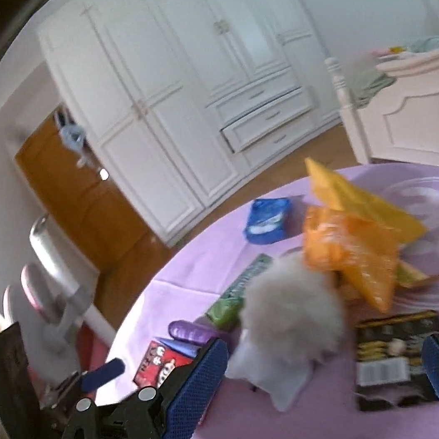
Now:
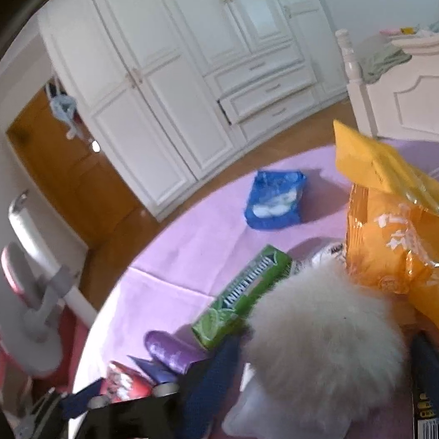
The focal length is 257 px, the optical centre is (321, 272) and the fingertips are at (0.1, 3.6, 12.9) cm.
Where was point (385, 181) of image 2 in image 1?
[336, 201]
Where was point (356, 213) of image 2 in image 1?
[312, 225]
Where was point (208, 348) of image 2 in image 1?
[217, 325]
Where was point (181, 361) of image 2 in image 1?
[197, 335]
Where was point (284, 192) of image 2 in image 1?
[274, 214]
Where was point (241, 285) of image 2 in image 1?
[241, 281]
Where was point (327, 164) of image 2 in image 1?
[307, 191]
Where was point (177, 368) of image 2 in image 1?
[194, 340]
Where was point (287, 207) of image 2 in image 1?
[274, 225]
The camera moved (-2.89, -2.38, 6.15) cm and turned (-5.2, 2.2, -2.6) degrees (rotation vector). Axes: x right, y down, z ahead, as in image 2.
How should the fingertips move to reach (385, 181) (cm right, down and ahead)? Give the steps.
In image 1: (336, 201)
Lens distortion: small
With the camera's turn undone = (336, 201) rotated by (5.2, -2.2, 2.6) degrees = (330, 176)
Parallax in x = 330 - 385 = -55 px
Pixels from centre = 330 - 321 = 9 px
Depth = (focal length * move right - pixels from centre * move ahead) / parallax = (257 * (-2.89) - 9 * 6.15) / (-55) = (-742.73 - 55.35) / (-55) = -798.08 / (-55) = 14.5 cm
Right of the camera ≈ 3.9 cm
Down from the camera ≈ -5.5 cm
From the fingertips = (right, down, depth) - fingertips = (3.9, -5.5, 14.5) - (0.1, 3.6, 12.9) = (3.8, -9.1, 1.6) cm
Would the fingertips close on that exact spot? no
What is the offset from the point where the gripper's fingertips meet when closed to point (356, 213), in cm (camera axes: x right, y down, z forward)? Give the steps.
In image 1: (312, 225)
Lens distortion: small
With the camera's turn undone = (312, 225) rotated by (5.2, -2.2, 2.6) degrees = (305, 200)
Parallax in x = 305 - 356 = -51 px
Pixels from centre = 305 - 321 = -16 px
Depth = (focal length * move right - pixels from centre * move ahead) / parallax = (257 * (-2.89) - (-16) * 6.15) / (-51) = (-742.73 - (-98.4)) / (-51) = -644.33 / (-51) = 12.6 cm
Right of the camera = (x - centre x) * depth / focal length = (356 - 321) * 12.6 / 257 = 1.7 cm
Down from the camera = (y - centre y) * depth / focal length = (213 - 272) * 12.6 / 257 = -2.9 cm
From the fingertips = (right, down, depth) - fingertips = (1.7, -2.9, 12.6) - (0.1, 3.6, 12.9) = (1.6, -6.5, -0.3) cm
Would the fingertips close on that exact spot? no
